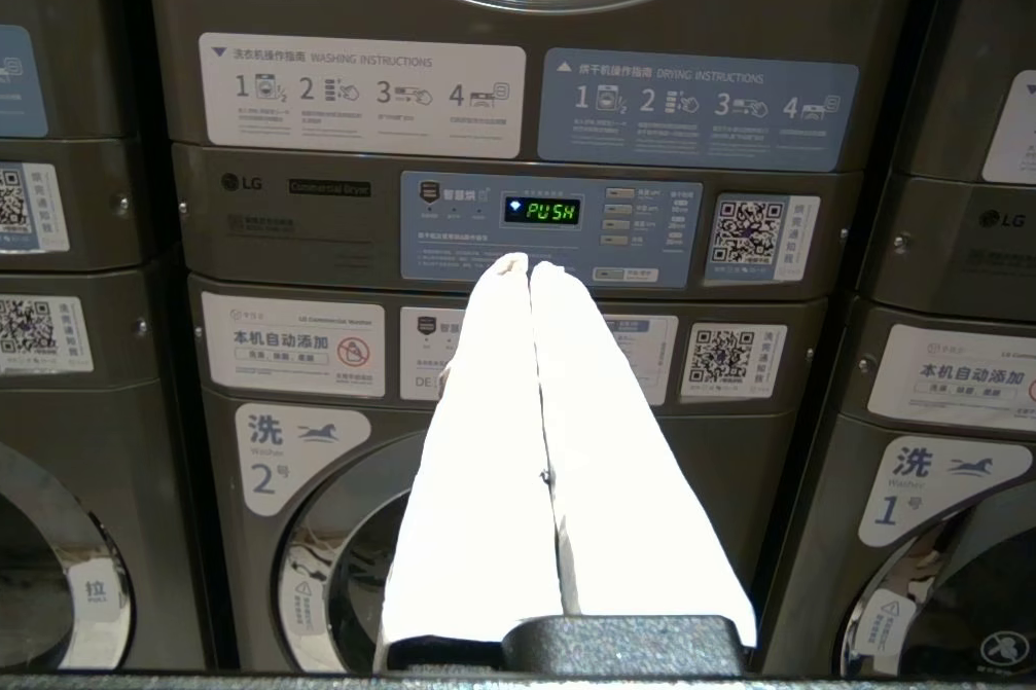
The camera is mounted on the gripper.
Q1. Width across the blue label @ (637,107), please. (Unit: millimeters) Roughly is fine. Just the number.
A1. 94

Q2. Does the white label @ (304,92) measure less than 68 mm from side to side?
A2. no

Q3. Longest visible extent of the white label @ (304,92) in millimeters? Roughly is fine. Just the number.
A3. 282

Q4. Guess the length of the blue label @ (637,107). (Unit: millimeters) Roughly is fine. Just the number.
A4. 281

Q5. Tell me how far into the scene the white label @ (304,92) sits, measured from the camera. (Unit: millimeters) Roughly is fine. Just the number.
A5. 596

